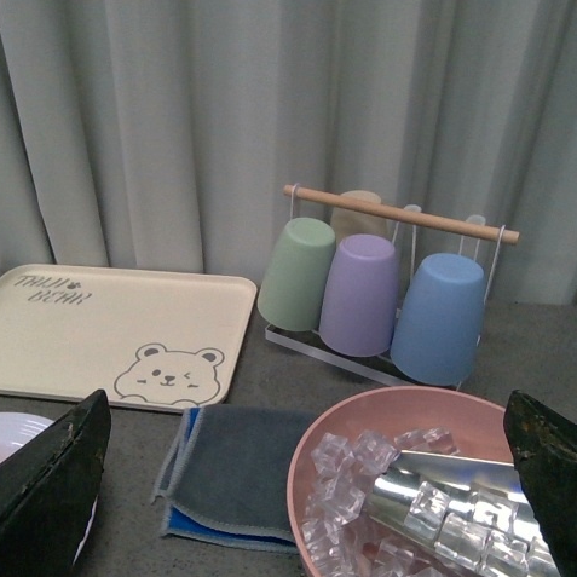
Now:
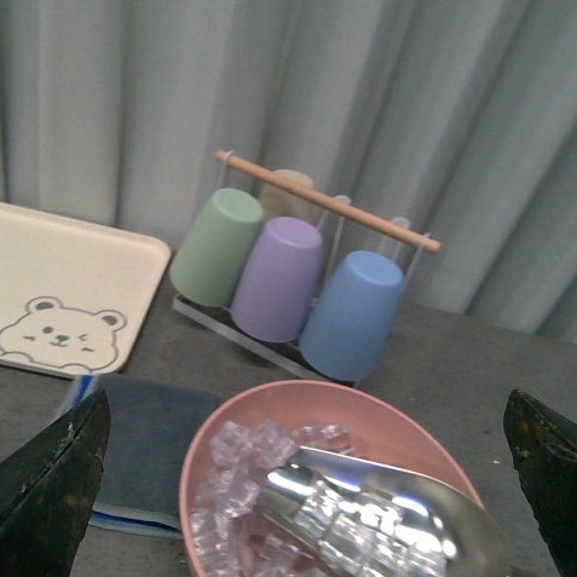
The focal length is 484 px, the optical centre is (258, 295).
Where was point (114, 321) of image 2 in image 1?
[213, 357]
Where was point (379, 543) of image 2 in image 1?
[496, 541]
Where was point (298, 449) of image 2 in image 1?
[399, 454]
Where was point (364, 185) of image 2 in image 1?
[435, 190]
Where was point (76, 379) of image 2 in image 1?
[186, 412]
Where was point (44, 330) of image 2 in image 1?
[153, 373]
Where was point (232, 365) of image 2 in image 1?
[329, 385]
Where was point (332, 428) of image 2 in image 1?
[433, 432]
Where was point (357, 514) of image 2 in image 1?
[470, 513]
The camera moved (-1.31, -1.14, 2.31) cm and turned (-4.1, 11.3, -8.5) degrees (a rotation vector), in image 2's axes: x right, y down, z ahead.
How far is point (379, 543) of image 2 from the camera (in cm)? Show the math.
Match in image 1: (496, 541)
Lens distortion: small
With the camera's turn undone = (496, 541) rotated by (4.1, -11.3, 8.5) degrees = (349, 507)
Disparity in y = 507 - 543 = -36 px
Pixels from centre = 507 - 295 = 212 px
Depth = (focal length · move down - pixels from centre · move ahead) / disparity = (484 · (-1.14) - 212 · 2.31) / (-36) = (-551.76 - 489.72) / (-36) = -1041.48 / (-36) = 28.9 cm
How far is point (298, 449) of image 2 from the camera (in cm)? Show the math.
Match in image 1: (399, 454)
Lens distortion: small
With the camera's turn undone = (399, 454) rotated by (4.1, -11.3, 8.5) degrees = (277, 423)
Disparity in y = 423 - 449 = -26 px
Pixels from centre = 423 - 295 = 128 px
Depth = (focal length · move down - pixels from centre · move ahead) / disparity = (484 · (-1.14) - 128 · 2.31) / (-26) = (-551.76 - 295.68) / (-26) = -847.44 / (-26) = 32.6 cm
